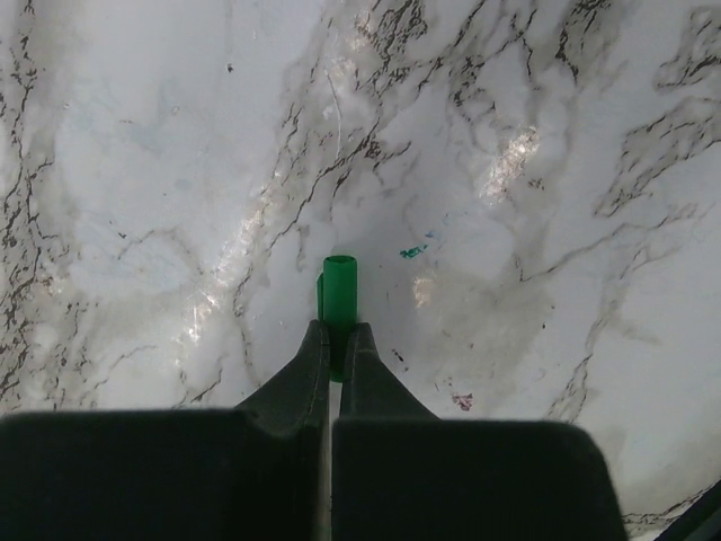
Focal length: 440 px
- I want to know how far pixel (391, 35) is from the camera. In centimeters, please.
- 12.9 cm
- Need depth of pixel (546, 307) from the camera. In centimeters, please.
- 15.4 cm
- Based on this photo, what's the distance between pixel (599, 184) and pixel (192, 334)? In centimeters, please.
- 14.6 cm
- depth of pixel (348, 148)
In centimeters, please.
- 13.8 cm
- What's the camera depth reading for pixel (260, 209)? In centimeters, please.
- 14.3 cm
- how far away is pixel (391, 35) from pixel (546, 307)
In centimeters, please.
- 10.2 cm
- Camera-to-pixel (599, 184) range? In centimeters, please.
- 14.2 cm
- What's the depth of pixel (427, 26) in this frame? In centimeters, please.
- 12.8 cm
